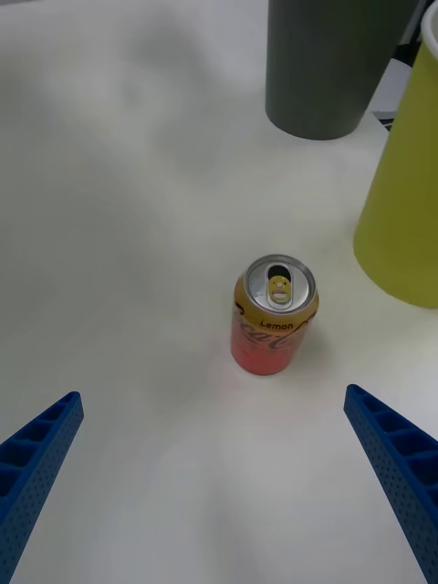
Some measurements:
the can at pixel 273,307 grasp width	0.06 metres.
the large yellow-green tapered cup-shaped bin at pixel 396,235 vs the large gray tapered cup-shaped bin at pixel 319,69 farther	The large gray tapered cup-shaped bin.
